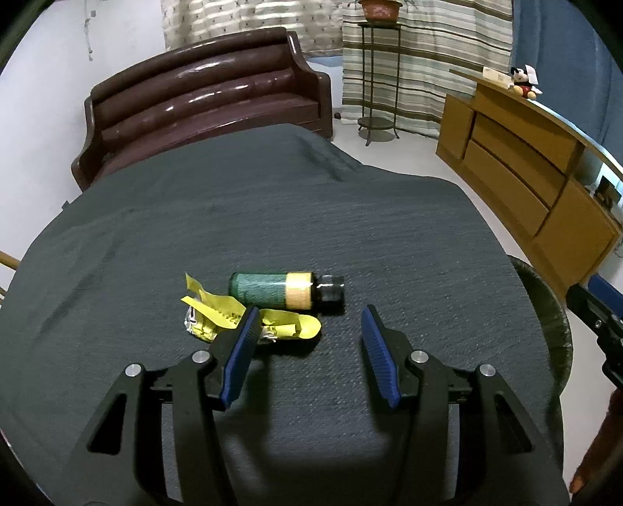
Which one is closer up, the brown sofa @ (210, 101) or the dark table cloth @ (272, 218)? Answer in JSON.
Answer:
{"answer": "dark table cloth"}
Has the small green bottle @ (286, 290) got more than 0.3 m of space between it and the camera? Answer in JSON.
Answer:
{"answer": false}
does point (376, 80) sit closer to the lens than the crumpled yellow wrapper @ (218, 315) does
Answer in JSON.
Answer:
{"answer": false}
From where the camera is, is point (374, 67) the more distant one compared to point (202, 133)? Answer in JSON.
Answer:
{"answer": true}
